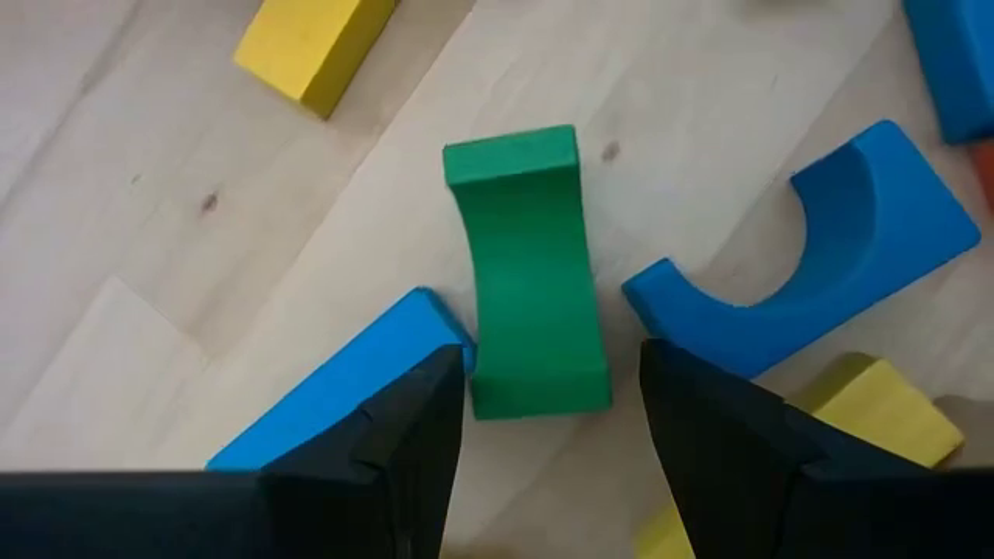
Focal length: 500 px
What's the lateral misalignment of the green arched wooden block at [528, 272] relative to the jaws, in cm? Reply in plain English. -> For the green arched wooden block at [528, 272]: 0.4 cm to the left.
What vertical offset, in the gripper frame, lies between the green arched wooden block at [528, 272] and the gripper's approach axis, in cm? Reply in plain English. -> Jog 1.9 cm up.
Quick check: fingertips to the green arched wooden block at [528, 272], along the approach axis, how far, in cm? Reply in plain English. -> Roughly 1.2 cm.
